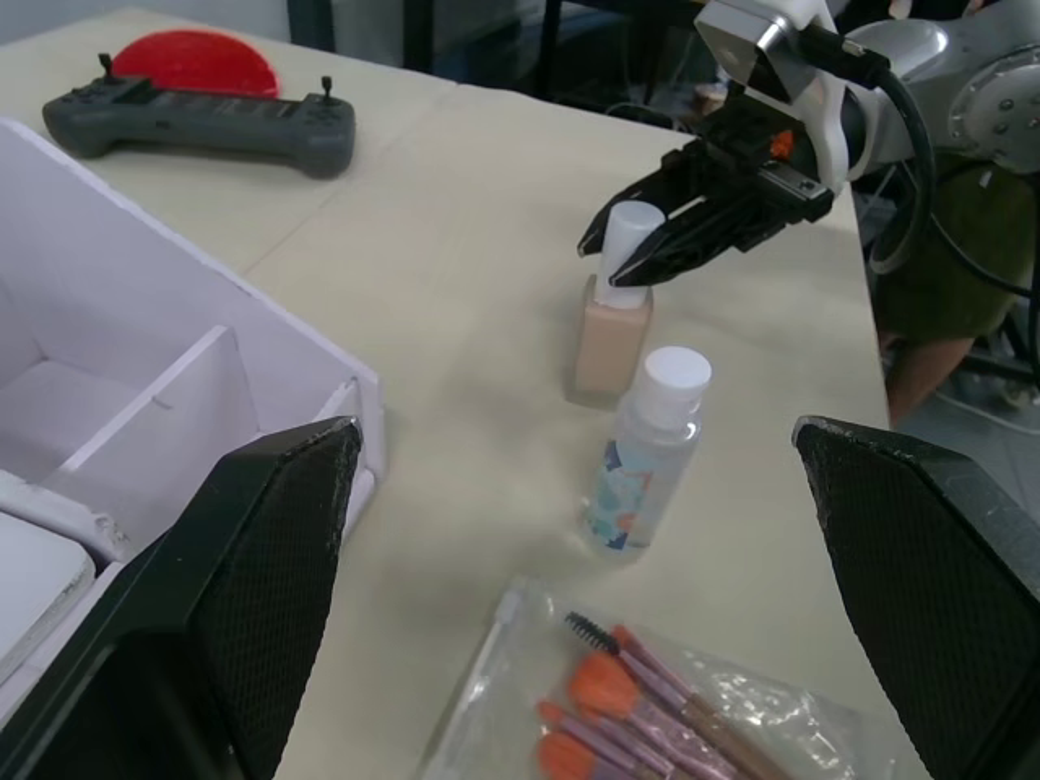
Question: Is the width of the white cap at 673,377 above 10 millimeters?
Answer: Yes.

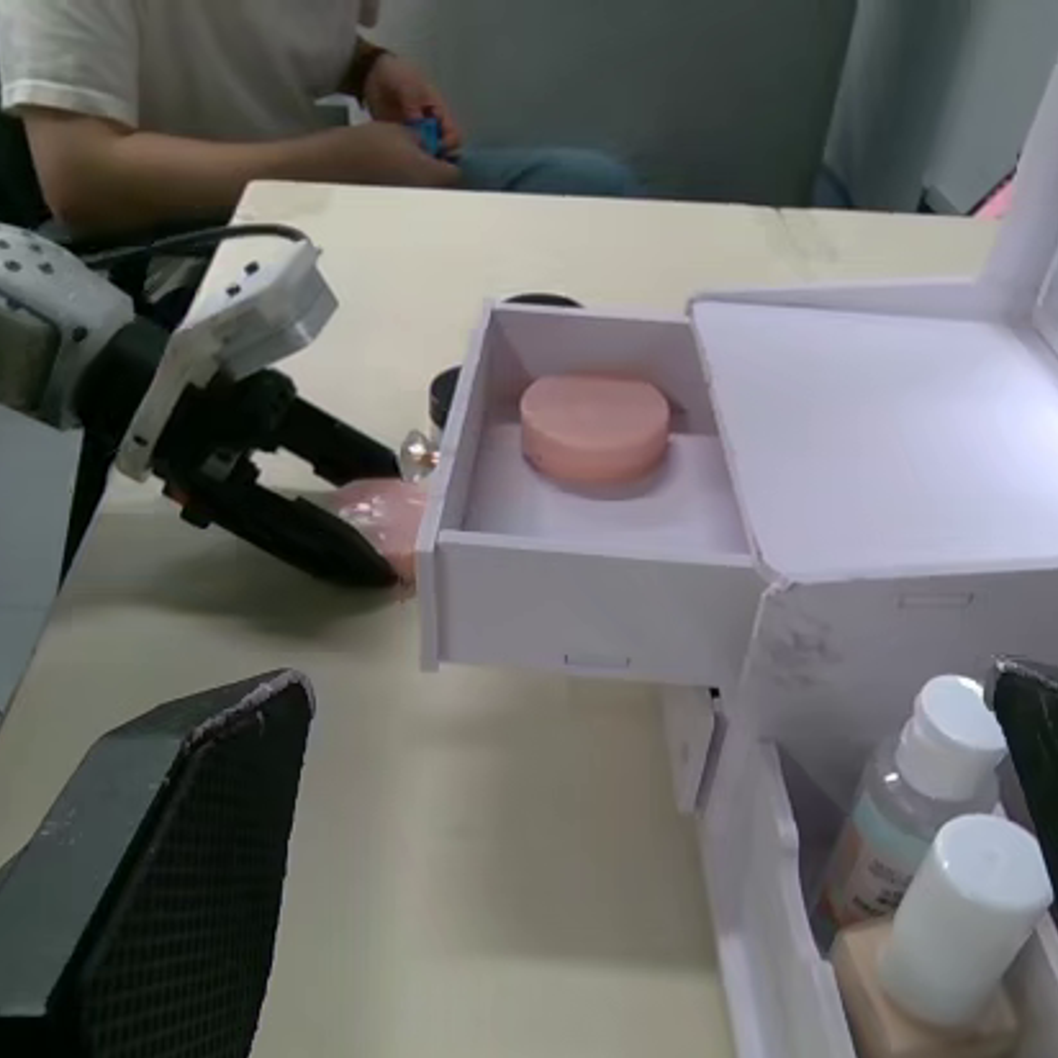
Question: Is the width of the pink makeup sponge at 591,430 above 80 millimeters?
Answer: No.

